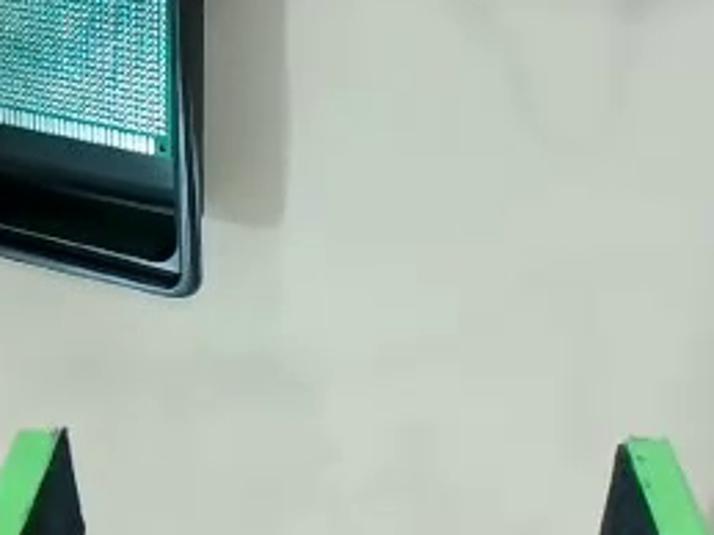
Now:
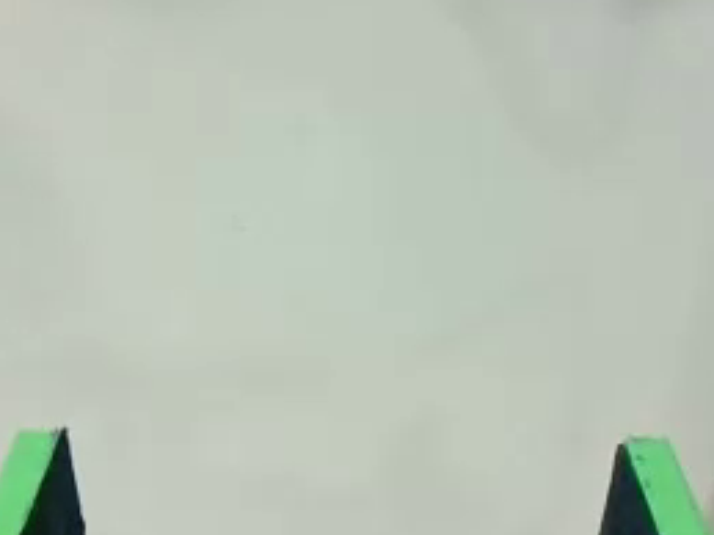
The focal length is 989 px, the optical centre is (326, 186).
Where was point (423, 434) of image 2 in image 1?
[423, 432]
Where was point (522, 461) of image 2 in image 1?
[523, 460]
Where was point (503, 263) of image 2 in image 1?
[503, 260]
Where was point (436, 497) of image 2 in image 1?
[437, 496]
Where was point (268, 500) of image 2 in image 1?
[268, 499]
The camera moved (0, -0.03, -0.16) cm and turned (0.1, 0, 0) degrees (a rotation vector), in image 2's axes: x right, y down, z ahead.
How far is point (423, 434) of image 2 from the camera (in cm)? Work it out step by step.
Match in image 1: (423, 432)
Lens distortion: small
With the camera's turn undone = (423, 432) rotated by (-0.1, 0, 0) degrees = (423, 434)
Disparity in x = 423 − 423 = 0 px, too small to triangulate
Depth ≈ 29.7 cm
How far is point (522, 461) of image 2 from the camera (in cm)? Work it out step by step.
Match in image 1: (523, 460)
Lens distortion: too large to triangulate
Depth ≈ 28.7 cm
